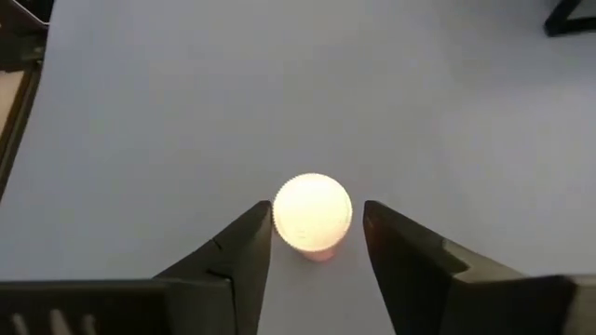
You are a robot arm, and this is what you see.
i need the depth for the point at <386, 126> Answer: ~17.7 centimeters
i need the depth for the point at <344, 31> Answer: ~20.9 centimeters
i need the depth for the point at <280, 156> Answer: ~18.1 centimeters
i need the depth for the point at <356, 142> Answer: ~17.6 centimeters
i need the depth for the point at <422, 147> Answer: ~16.9 centimeters
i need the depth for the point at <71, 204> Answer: ~19.2 centimeters
